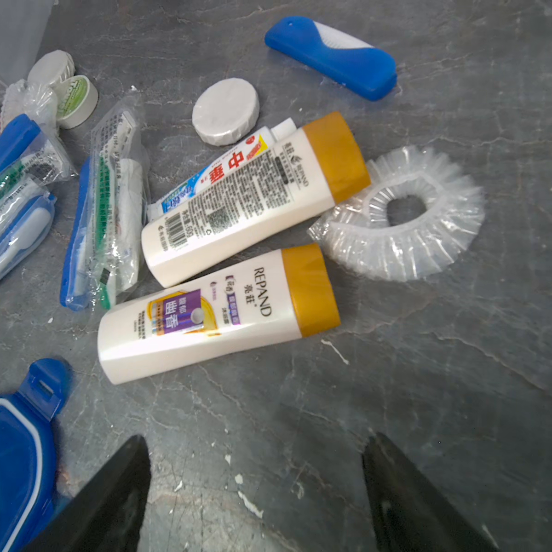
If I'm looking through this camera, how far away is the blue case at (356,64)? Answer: 0.187 meters.
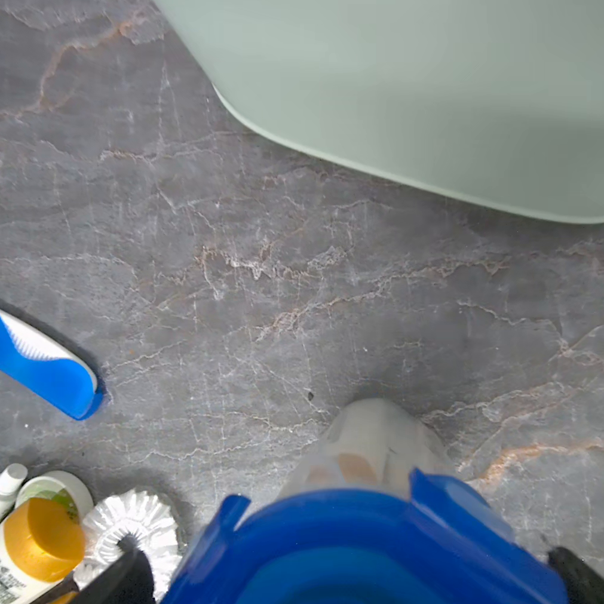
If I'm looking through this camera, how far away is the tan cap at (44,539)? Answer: 0.206 meters.
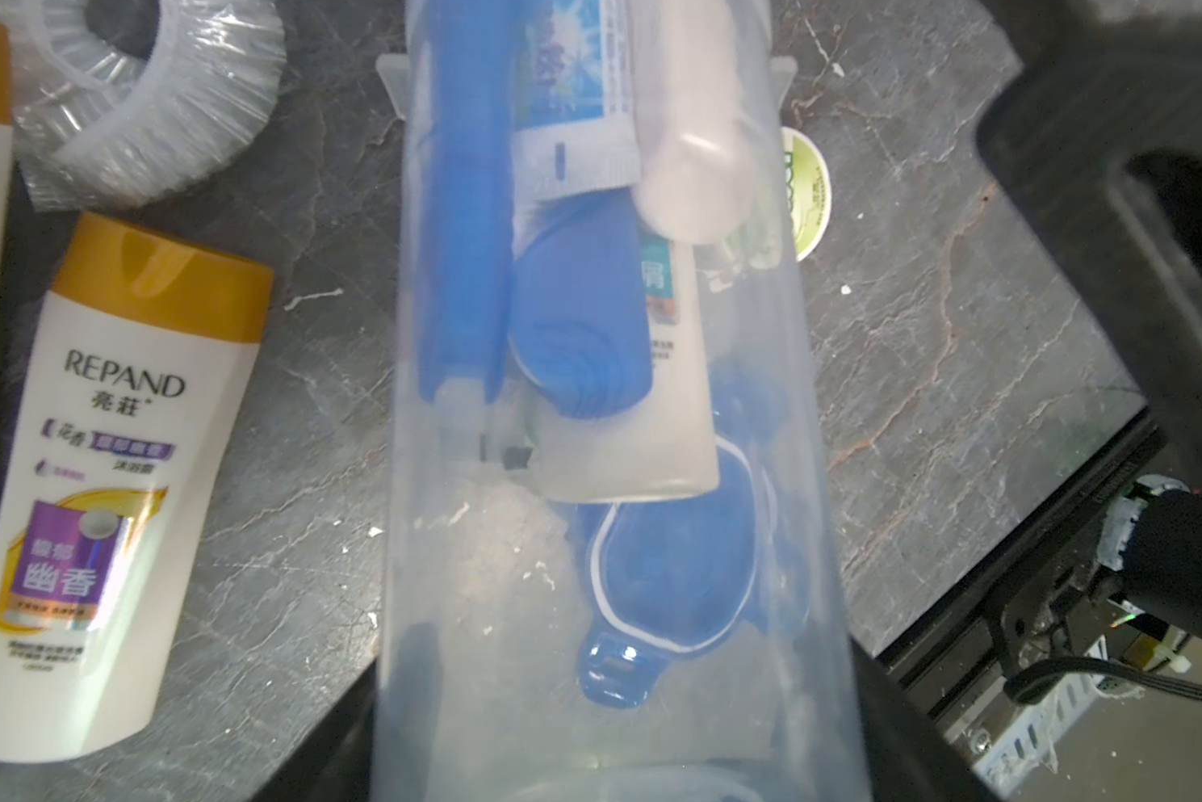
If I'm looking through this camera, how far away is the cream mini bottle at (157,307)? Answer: 0.122 meters.
